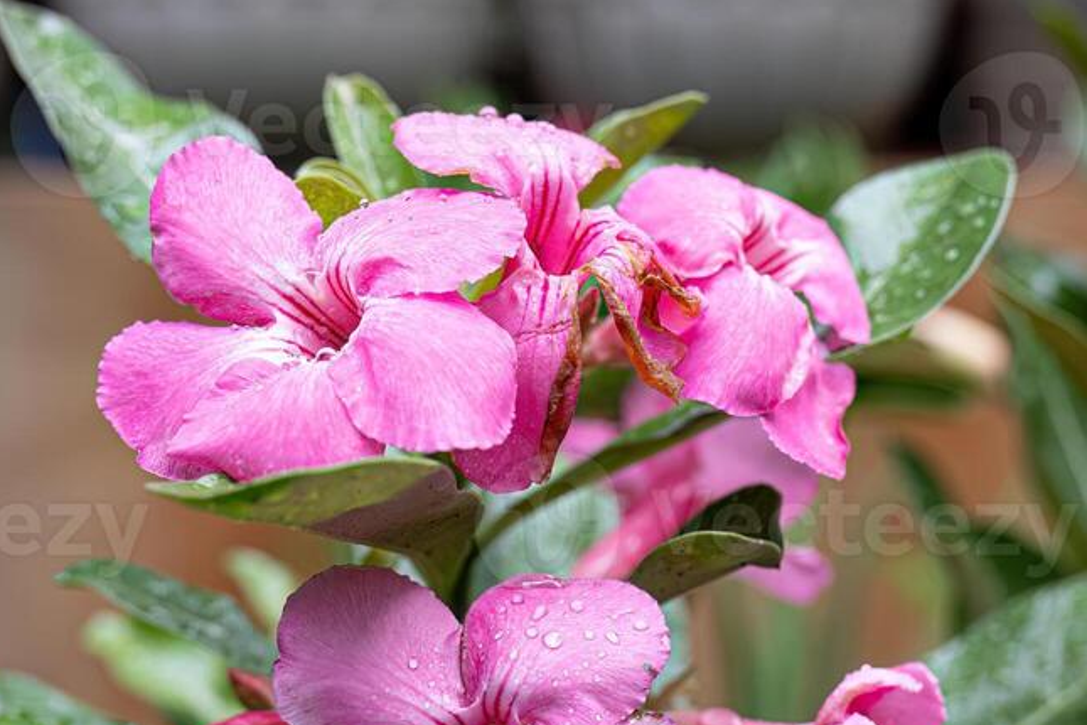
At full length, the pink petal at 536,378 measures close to 0.030 m.
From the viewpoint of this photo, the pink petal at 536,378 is 0.351 m away.
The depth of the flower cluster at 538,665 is 0.359 m.
